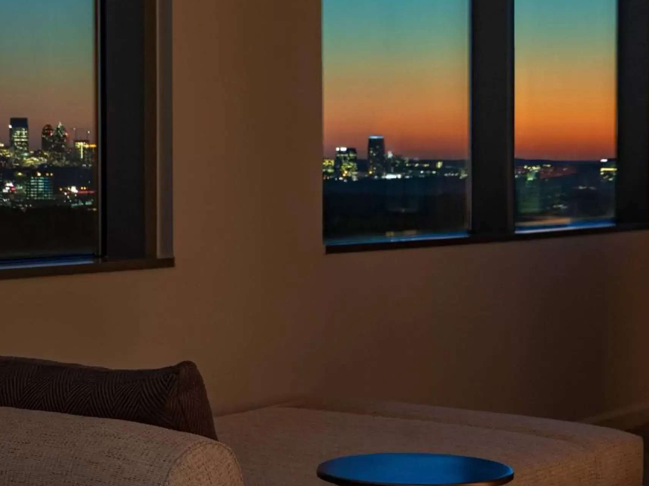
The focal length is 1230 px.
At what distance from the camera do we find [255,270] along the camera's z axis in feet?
12.8

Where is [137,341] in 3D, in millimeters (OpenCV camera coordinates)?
(-534, 281, 3523)

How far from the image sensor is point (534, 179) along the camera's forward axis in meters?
5.44

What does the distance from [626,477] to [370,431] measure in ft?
2.22

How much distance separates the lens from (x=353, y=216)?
181 inches

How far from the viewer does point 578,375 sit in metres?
5.32

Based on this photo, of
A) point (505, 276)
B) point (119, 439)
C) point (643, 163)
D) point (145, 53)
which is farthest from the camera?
point (643, 163)

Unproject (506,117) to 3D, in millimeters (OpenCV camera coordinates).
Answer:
(751, -520, 5081)

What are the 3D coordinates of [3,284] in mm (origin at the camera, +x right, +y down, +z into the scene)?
(-830, 108, 3183)

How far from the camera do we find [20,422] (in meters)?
2.26

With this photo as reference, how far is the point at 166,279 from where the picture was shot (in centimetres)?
360

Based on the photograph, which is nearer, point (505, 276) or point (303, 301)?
point (303, 301)

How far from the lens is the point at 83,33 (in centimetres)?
365

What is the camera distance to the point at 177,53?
3.59 m

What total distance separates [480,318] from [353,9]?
4.23ft

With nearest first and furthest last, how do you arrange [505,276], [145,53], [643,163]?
[145,53]
[505,276]
[643,163]

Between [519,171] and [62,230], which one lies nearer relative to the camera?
[62,230]

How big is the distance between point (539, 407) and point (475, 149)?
3.64 ft

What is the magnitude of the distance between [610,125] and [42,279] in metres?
3.39

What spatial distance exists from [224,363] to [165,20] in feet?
3.46

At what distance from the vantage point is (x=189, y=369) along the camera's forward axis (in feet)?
7.62

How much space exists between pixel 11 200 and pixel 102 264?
33cm

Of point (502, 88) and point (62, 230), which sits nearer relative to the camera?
point (62, 230)
